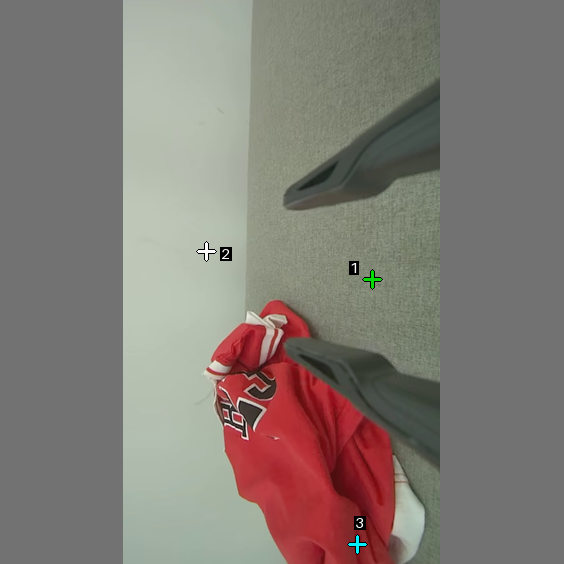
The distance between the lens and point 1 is 24.4 centimetres.
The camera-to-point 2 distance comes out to 61.2 centimetres.
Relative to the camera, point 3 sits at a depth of 20.4 centimetres.
